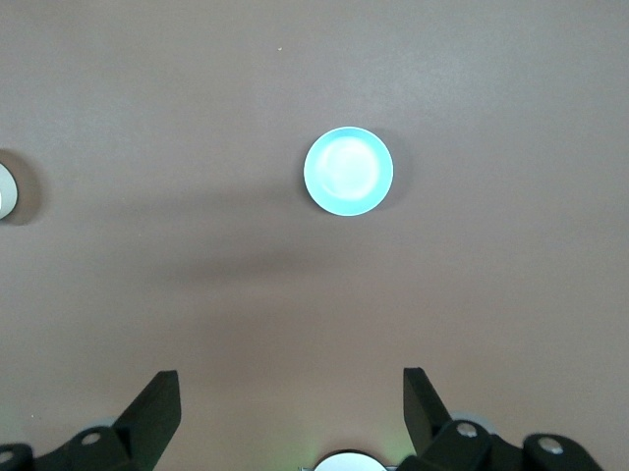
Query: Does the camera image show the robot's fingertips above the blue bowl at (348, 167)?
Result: no
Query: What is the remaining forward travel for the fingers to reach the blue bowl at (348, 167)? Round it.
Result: ~0.40 metres
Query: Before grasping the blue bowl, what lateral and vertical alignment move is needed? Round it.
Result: right: 0.06 metres and up: 0.11 metres
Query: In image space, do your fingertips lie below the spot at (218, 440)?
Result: no
